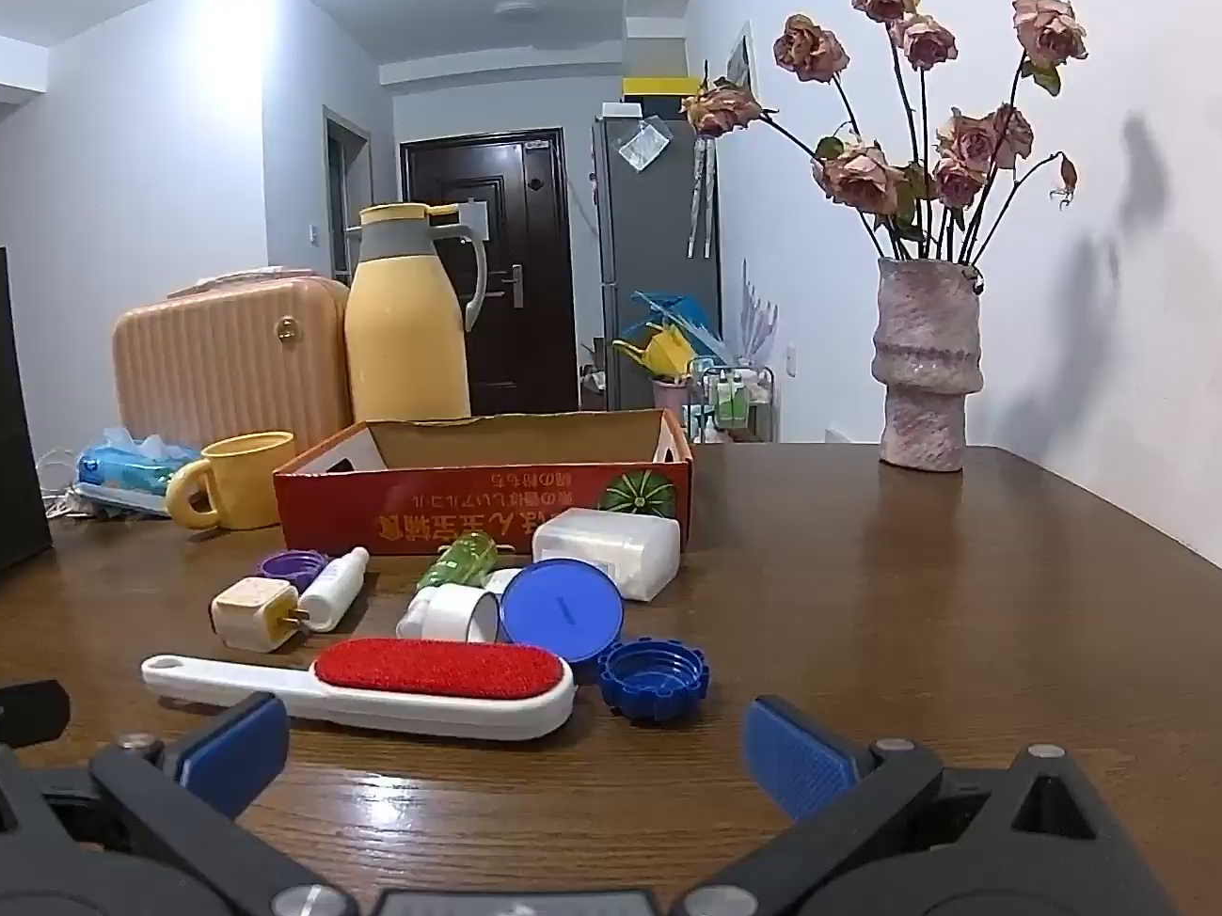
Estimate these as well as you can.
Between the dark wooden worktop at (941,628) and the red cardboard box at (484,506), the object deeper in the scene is the red cardboard box.
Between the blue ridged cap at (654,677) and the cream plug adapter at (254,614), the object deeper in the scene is the cream plug adapter.
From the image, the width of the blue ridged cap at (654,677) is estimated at 5.4 centimetres.
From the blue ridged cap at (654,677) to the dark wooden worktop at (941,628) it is 19.7 centimetres.
